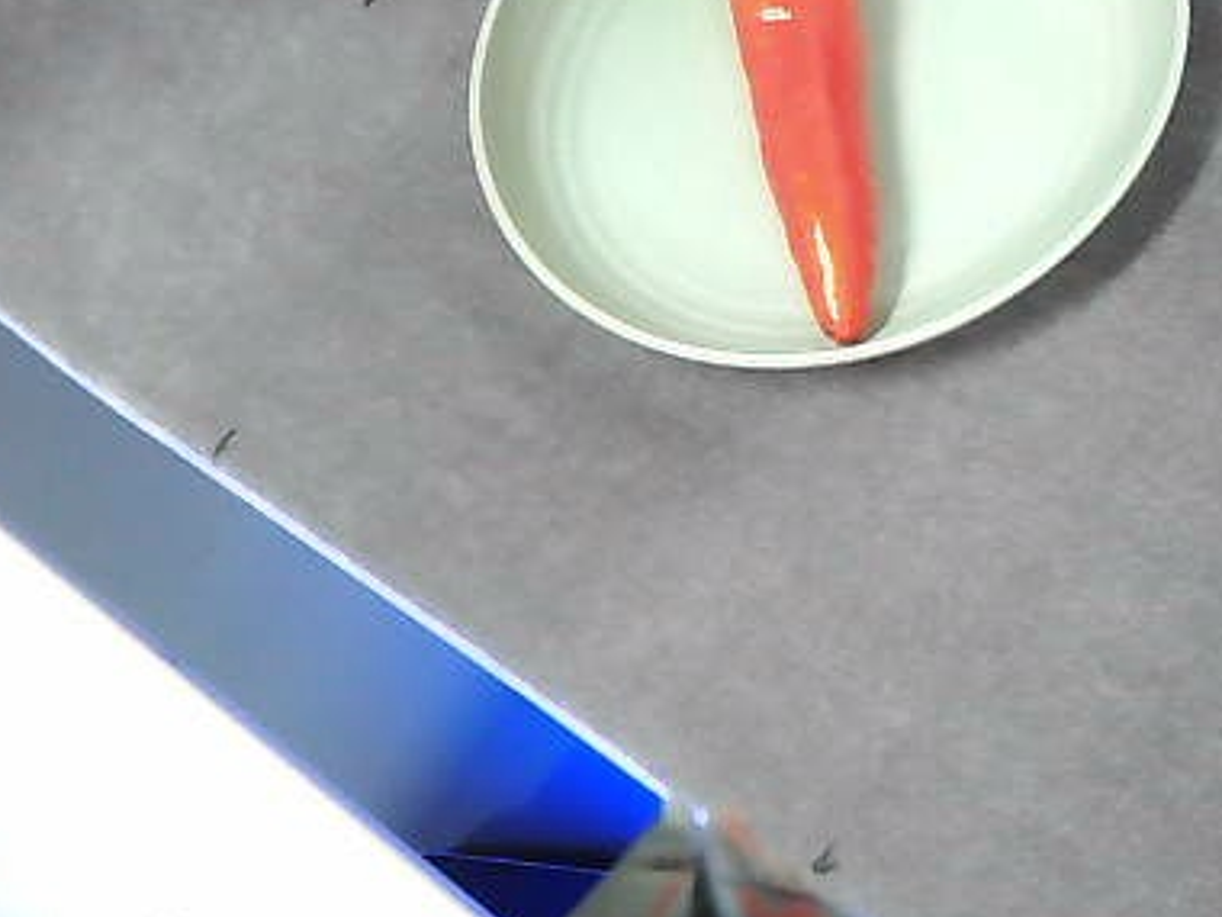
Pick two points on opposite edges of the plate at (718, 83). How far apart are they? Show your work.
Real size ≈ 19.5 cm
Edges: (471, 83), (1175, 83)
Apparent size = 1175 − 471 = 704 px
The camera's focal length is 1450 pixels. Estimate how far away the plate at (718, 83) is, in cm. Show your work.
Distance = focal length × real size / apparent size = 1450 × 19.5 / 704 = 40.2 cm
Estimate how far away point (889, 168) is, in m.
0.41
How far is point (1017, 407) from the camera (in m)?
0.38
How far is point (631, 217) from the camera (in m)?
0.42
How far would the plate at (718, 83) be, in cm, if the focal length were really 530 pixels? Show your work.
Distance = focal length × real size / apparent size = 530 × 19.5 / 704 = 14.7 cm
